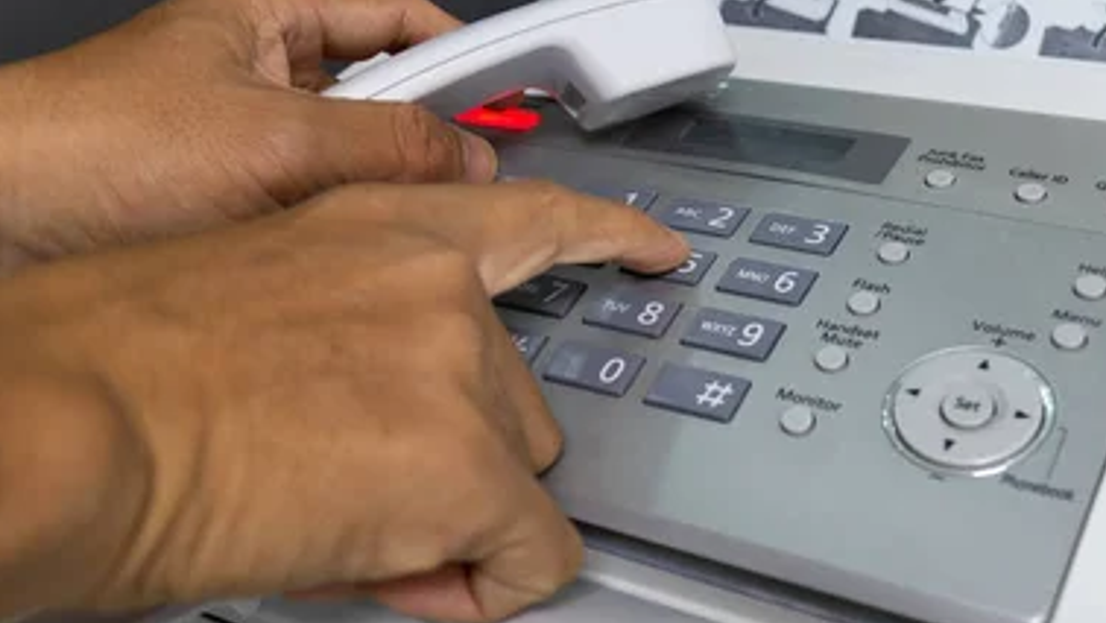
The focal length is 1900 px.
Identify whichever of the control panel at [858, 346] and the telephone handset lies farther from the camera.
the telephone handset
